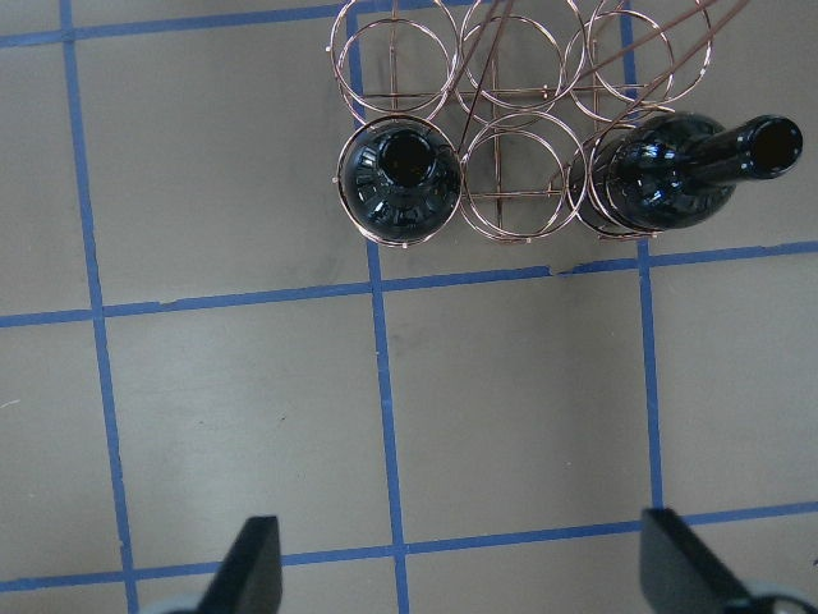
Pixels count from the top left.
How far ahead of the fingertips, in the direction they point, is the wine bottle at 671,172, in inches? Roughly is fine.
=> 8
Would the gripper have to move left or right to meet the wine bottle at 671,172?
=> right
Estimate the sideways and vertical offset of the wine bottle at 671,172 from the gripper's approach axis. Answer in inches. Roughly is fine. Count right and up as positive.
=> 5, 5
